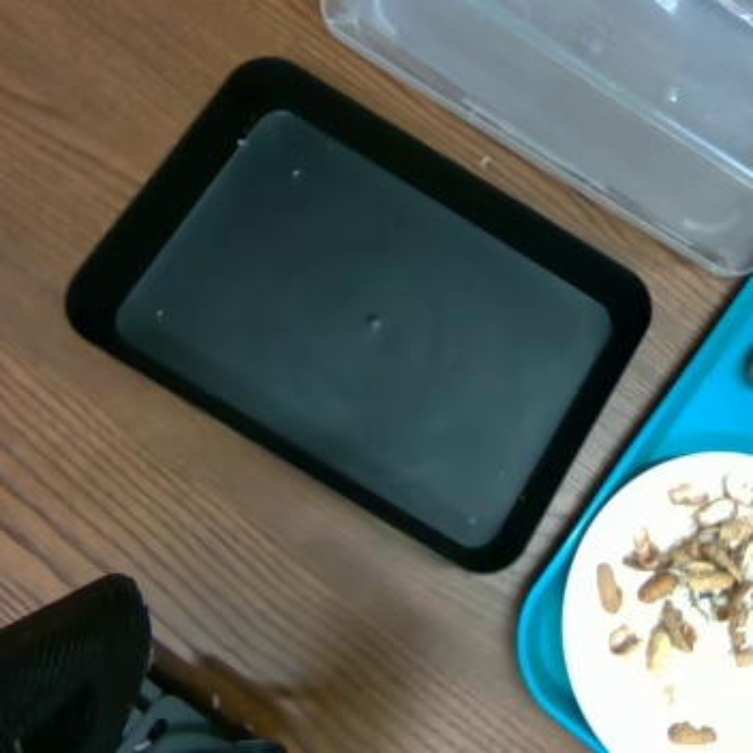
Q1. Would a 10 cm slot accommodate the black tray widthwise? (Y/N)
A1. N

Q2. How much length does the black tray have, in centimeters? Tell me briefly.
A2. 27.5 cm or so.

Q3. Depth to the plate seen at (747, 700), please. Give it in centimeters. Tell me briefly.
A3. Maybe 38.3 cm.

